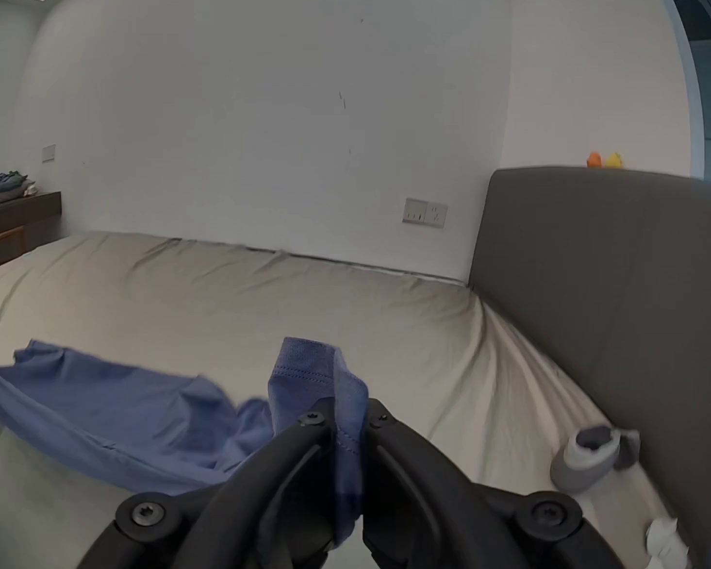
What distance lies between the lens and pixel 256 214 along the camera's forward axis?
1.037 metres

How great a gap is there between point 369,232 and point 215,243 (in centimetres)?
64.6

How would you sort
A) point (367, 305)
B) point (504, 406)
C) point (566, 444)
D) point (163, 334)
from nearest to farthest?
point (566, 444) < point (504, 406) < point (163, 334) < point (367, 305)

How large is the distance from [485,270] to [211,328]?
0.925 metres

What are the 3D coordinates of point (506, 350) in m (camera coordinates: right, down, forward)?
(0.374, 0.163, 0.603)

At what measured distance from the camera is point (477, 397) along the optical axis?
1.419 feet

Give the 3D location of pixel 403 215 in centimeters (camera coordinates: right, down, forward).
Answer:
(18.9, -27.3, 106.2)

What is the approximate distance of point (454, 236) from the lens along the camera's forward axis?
109.6cm

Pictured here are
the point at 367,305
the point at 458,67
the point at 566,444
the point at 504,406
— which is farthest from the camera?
the point at 458,67

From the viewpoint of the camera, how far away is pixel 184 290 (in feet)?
2.118

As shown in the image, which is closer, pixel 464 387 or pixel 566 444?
pixel 566 444

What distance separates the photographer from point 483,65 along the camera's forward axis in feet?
2.735

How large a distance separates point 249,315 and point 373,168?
0.723m

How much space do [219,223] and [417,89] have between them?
0.967 m

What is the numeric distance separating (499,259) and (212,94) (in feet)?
4.198

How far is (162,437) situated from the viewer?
0.812ft

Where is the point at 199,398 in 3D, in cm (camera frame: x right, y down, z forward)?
(-21.6, 15.9, 32.1)

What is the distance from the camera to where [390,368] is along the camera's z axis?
496 millimetres

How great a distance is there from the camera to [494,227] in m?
0.928

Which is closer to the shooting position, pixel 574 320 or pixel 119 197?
pixel 574 320

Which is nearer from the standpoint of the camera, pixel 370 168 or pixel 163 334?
pixel 163 334

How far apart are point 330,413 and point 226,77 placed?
49.36 inches

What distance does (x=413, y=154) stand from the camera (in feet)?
3.210
